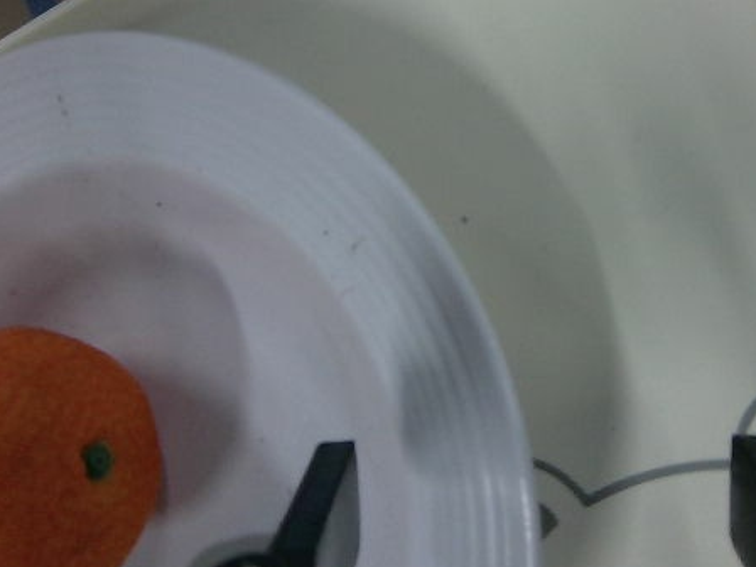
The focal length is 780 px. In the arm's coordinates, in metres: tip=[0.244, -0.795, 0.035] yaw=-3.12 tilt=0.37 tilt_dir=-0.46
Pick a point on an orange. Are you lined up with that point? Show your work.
Orange: pixel (49, 453)
Spot straight below the gripper: (568, 447)
Error right in the image ≈ -0.109 m
Error up in the image ≈ 0.001 m
Image right, in the arm's axes = (cos(yaw), sin(yaw)) = (cos(-3.12), sin(-3.12)) = (-1.000, -0.022)
Image up, in the arm's axes = (-sin(yaw), cos(yaw)) = (0.022, -1.000)
Move = error right × image right + error up × image up = -0.109 × (-1.000, -0.022) + 0.001 × (0.022, -1.000) = (0.109, 0.001) m
Goal = tip + move = (0.244, -0.795) + (0.109, 0.001) = (0.353, -0.794) m
Length of the move = √(0.109² + 0.001²) = 0.109 m
Lined up (within 0.02 m)? 0.109 ≥ 0.02, so no
